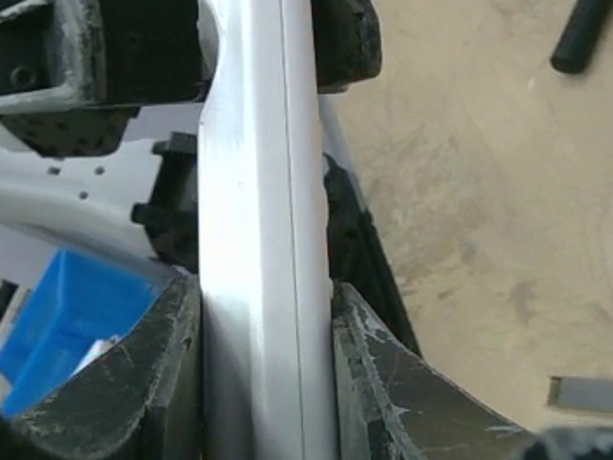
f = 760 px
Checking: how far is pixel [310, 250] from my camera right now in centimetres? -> The camera is 12.4 centimetres from pixel [310, 250].
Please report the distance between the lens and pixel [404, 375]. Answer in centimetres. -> It's about 9.6 centimetres away.
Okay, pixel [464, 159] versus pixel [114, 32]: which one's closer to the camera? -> Pixel [114, 32] is the nearer one.
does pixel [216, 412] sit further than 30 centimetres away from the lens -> no
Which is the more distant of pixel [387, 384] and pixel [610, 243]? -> Looks like pixel [610, 243].
